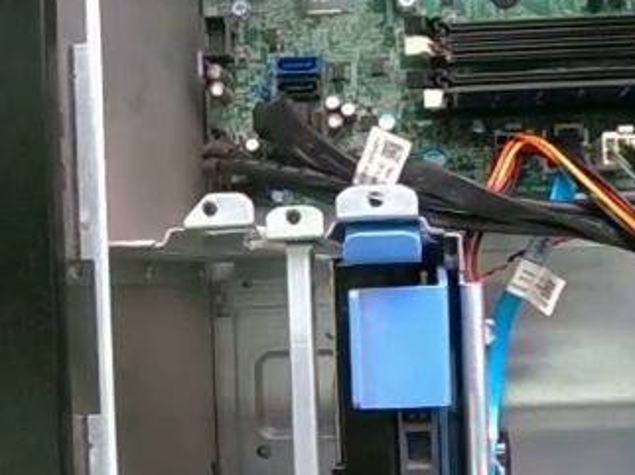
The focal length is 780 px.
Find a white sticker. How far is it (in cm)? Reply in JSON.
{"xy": [535, 284], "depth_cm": 27.1}
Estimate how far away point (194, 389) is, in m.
0.294
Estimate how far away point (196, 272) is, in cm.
29.8
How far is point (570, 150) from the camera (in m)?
0.274
